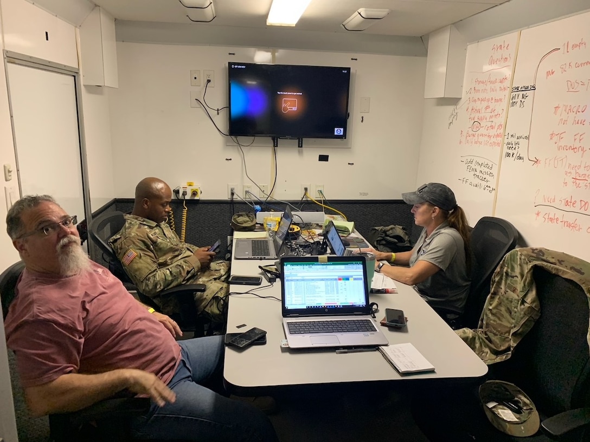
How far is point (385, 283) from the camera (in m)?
2.24
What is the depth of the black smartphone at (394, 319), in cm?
181.6
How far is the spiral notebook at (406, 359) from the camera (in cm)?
155.1
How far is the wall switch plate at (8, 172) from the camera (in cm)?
209.2
